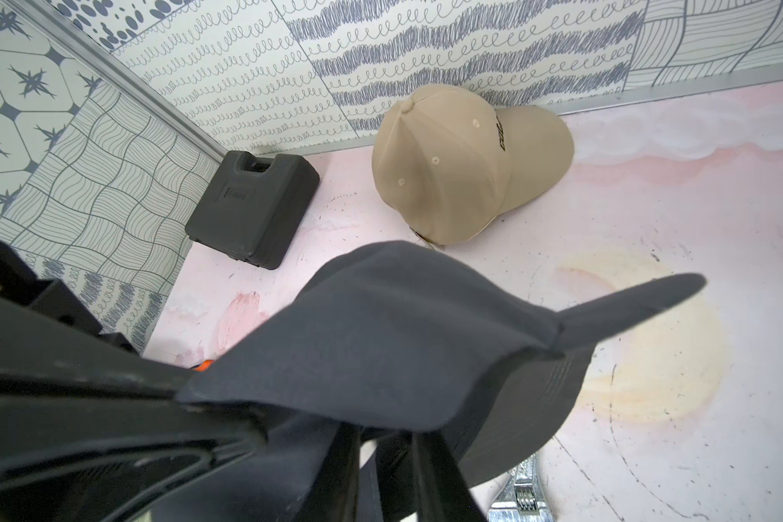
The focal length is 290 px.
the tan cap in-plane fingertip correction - right by 3.3 inches / up by 1.1 inches
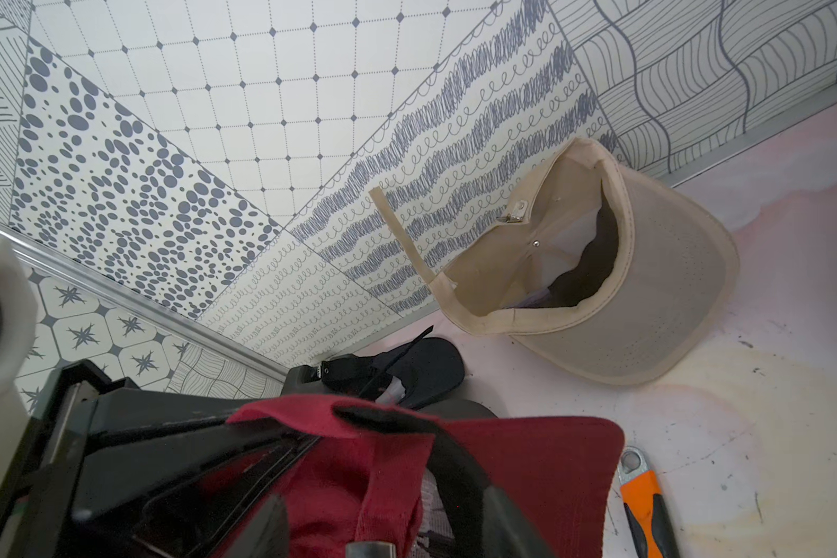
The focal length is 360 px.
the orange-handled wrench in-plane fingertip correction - right by 8.0 inches / down by 6.9 inches
